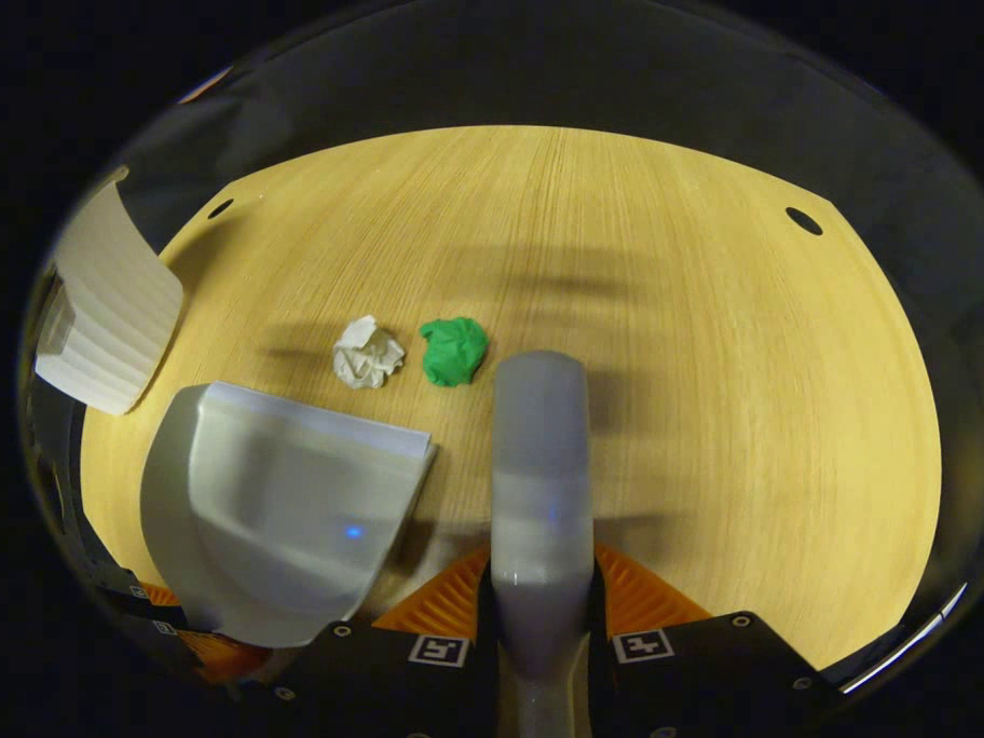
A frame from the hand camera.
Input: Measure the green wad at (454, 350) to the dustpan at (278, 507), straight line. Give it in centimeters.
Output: about 14.8 cm
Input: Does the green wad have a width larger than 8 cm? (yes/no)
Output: no
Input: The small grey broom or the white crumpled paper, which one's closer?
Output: the small grey broom
